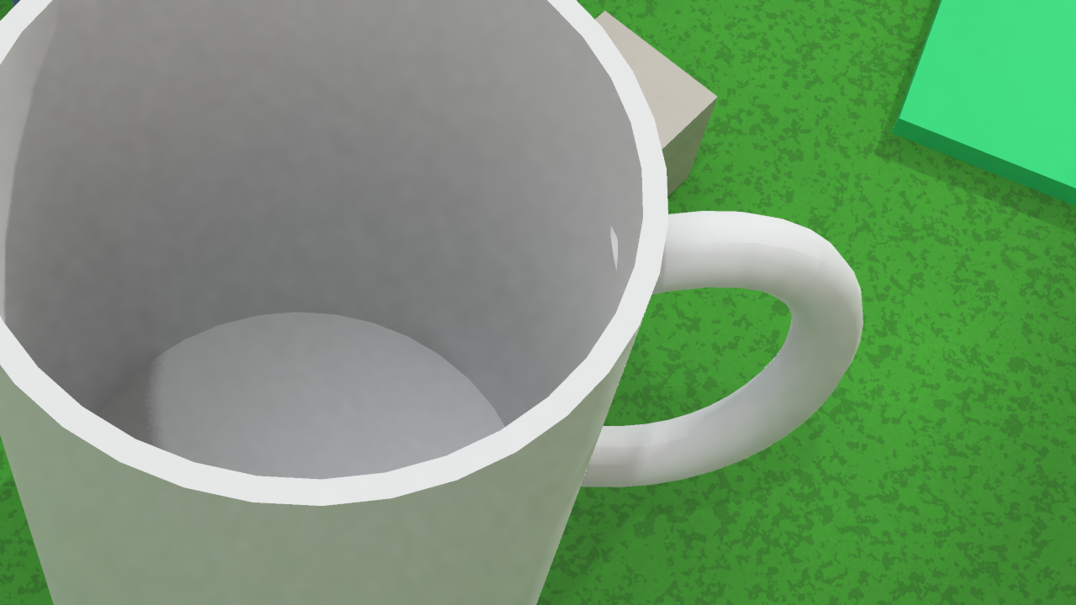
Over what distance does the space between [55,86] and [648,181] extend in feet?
0.250

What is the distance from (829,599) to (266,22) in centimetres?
13.9

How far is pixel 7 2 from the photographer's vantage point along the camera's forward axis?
34.8 centimetres

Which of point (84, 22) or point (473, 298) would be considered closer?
point (84, 22)

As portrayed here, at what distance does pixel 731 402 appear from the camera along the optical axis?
27.8 cm

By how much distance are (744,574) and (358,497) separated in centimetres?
13.4

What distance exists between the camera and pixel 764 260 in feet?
0.754

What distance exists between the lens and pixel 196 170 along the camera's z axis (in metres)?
0.271

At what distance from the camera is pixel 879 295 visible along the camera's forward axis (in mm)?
341

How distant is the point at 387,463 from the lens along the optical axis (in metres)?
0.307

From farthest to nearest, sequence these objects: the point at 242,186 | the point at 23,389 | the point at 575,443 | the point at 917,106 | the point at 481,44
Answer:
the point at 917,106 → the point at 242,186 → the point at 481,44 → the point at 575,443 → the point at 23,389

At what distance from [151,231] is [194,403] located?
1.64 inches

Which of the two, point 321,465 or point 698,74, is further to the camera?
point 698,74

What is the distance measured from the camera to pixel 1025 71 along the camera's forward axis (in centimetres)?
36.5

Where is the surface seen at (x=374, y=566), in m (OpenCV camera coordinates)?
(-0.019, 0.030, 0.208)

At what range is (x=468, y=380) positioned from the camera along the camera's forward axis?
1.039 ft

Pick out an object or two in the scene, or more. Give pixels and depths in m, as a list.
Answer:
- mug (350,297): 0.313 m

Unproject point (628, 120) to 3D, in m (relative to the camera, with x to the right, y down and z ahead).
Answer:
(0.011, -0.022, 0.219)
